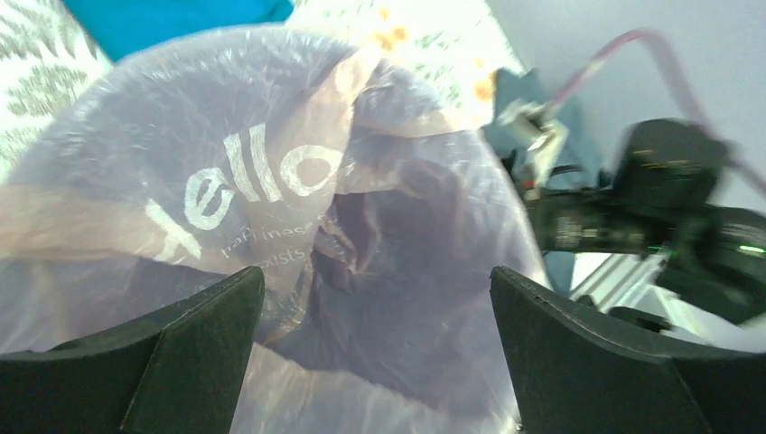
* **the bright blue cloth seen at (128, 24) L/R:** Left
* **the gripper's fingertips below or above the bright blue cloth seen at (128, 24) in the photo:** Below
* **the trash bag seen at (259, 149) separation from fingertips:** 11.5 cm
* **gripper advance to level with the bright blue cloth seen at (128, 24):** 34.3 cm
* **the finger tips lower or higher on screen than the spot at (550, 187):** Lower
